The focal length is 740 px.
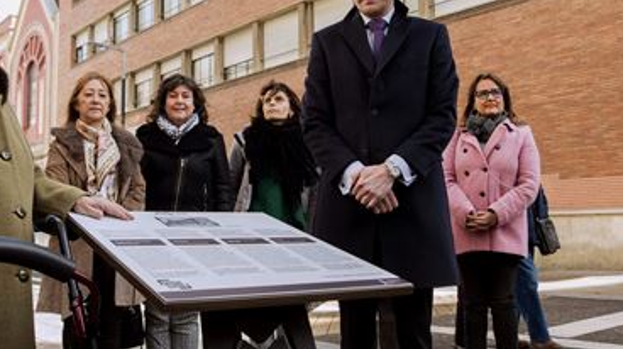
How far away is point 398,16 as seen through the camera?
10.2 ft

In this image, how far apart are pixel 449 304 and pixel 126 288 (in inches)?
217

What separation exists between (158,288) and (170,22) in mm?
29399

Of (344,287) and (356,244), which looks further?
(356,244)

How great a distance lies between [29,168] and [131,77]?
31193 millimetres

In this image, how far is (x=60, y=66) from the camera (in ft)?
126

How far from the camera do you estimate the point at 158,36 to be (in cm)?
3041

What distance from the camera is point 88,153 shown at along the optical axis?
14.9 ft

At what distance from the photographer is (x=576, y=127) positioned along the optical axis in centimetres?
1571

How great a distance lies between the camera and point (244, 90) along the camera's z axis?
2548cm

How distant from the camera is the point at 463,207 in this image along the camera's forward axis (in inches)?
181

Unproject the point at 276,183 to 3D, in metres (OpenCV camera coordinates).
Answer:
(-0.25, 0.07, 5.35)

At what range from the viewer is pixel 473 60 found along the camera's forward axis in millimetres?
17738

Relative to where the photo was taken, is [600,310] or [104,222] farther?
[600,310]

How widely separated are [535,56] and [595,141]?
2290 mm

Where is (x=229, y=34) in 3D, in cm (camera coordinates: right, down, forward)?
(-301, -511, 2665)

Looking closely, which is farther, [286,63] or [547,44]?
[286,63]

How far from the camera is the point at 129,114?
106ft

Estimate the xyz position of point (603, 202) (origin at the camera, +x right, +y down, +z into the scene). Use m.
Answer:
(5.89, 0.56, 15.35)

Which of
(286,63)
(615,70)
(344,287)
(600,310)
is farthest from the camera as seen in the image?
(286,63)

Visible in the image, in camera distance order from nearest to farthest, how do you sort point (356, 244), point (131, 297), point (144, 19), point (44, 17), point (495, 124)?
point (356, 244)
point (131, 297)
point (495, 124)
point (144, 19)
point (44, 17)

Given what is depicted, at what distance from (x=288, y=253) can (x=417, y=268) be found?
0.89 metres

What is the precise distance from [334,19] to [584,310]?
1460 cm
